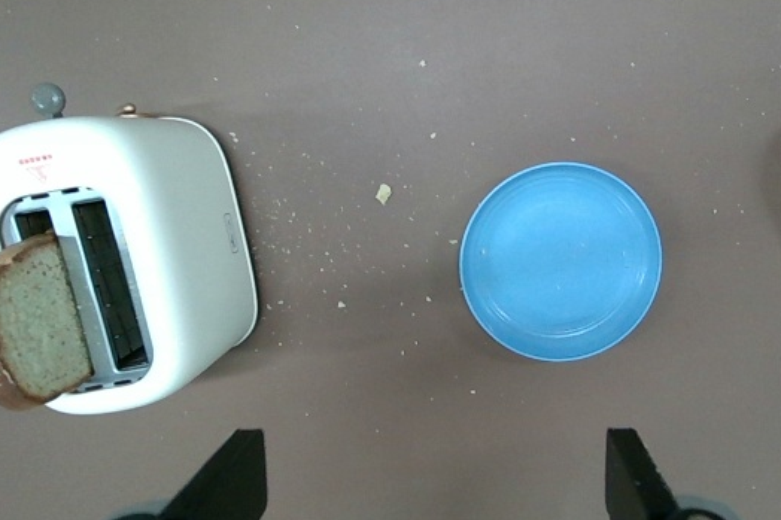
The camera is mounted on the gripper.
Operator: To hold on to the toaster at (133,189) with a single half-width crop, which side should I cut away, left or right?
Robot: right
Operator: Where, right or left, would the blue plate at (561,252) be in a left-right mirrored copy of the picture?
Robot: left
